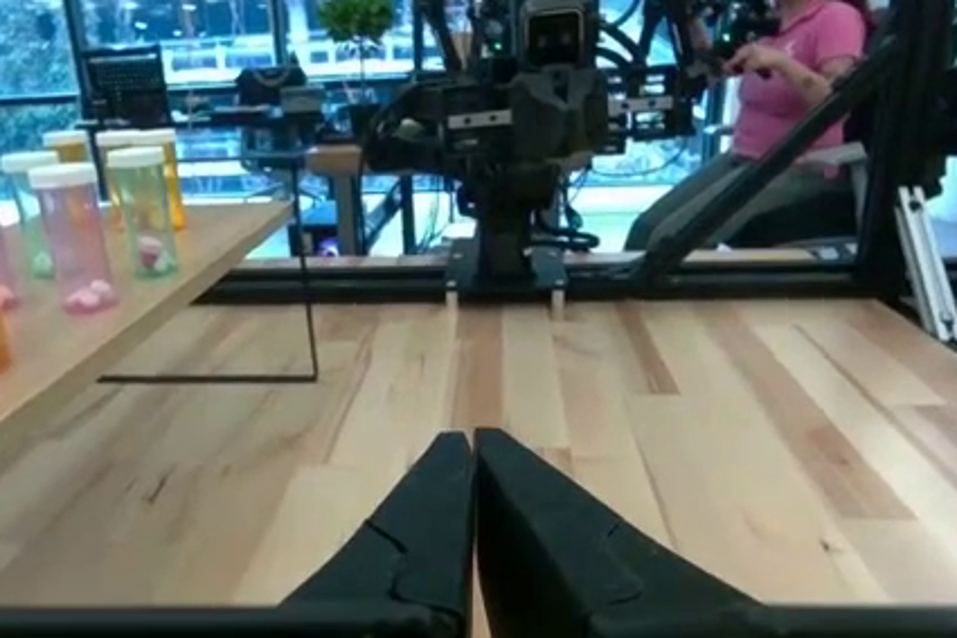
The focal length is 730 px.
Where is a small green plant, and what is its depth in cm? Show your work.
Position in the image: (359, 14)
Opposite edges: (344, 49), (393, 20)
Size in pixels = sqrt((393 - 344)^2 + (49 - 20)^2) = 57 px
True size ≈ 16.3 cm
Depth = focal length * true size / size in pixels = 730 * 16.3 / 57 = 208.8 cm
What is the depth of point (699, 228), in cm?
71.0
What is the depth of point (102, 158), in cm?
34.9
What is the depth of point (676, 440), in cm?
47.5
